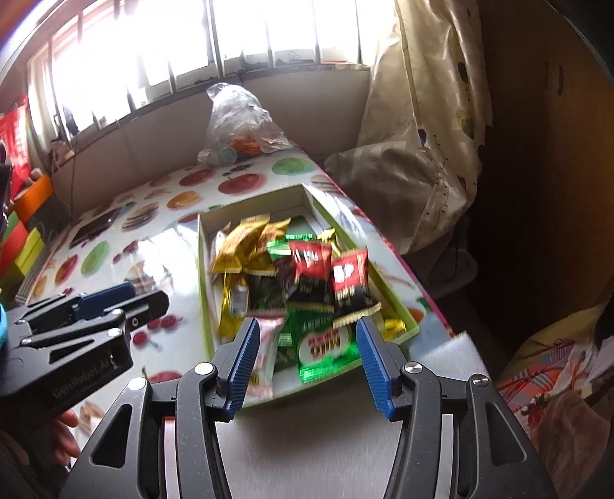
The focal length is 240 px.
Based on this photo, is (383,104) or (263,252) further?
(383,104)

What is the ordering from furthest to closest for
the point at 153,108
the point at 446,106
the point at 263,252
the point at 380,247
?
the point at 153,108
the point at 446,106
the point at 380,247
the point at 263,252

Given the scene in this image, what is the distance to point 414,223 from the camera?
537 millimetres

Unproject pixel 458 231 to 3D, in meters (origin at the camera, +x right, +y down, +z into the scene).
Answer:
(0.447, -0.087, 0.585)

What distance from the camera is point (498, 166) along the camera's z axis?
19.19 inches

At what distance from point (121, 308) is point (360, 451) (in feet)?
0.582

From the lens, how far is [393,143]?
0.535m

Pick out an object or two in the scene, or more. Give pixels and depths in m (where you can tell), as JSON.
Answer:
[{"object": "white-and-red candy", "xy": [265, 345]}, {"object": "green Milo pouch", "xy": [326, 345], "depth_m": 0.169}]

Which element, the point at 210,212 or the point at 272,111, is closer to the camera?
the point at 210,212

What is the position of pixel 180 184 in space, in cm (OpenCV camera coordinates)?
(-29.2, -17.9, 47.5)

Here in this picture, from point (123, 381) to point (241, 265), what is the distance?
0.179 meters

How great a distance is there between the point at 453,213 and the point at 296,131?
0.486m

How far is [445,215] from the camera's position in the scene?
0.488 meters

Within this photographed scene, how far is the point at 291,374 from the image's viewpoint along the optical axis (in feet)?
0.551

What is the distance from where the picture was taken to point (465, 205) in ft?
1.512

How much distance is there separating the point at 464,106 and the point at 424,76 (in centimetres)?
12.0

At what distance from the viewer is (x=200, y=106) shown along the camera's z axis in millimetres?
499

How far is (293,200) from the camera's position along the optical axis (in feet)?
1.056
